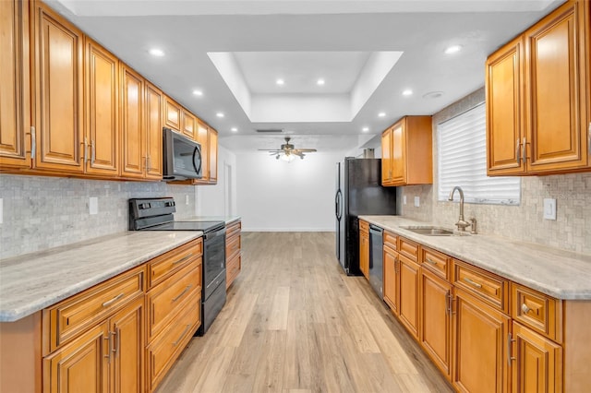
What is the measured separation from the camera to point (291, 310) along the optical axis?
2.94m

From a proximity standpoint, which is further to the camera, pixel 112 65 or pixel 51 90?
pixel 112 65

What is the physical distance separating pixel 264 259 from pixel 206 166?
2244mm

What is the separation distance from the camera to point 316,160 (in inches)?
334

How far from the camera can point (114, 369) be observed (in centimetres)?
129

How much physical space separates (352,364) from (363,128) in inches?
123

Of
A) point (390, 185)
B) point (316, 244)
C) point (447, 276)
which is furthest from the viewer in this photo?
point (316, 244)

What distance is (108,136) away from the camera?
1.86m

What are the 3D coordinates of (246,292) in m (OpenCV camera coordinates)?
(-0.62, 1.21, 3.44)

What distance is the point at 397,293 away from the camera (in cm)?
258

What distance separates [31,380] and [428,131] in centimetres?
379

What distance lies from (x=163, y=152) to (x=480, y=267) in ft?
8.56

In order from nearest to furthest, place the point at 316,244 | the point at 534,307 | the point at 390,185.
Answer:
the point at 534,307 < the point at 390,185 < the point at 316,244

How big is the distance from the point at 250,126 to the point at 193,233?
2228 mm

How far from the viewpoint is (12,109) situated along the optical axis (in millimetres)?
1220

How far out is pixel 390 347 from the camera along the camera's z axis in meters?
2.23

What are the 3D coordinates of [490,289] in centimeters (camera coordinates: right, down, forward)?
(96, 46, 135)

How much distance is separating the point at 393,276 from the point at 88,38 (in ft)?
9.84

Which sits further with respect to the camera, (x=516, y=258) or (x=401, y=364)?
(x=401, y=364)

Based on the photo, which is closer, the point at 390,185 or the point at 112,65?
the point at 112,65

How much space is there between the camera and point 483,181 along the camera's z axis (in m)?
2.51

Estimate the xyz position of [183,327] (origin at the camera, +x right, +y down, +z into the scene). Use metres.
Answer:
(-0.85, 0.98, 2.07)

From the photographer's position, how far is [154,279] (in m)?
1.66
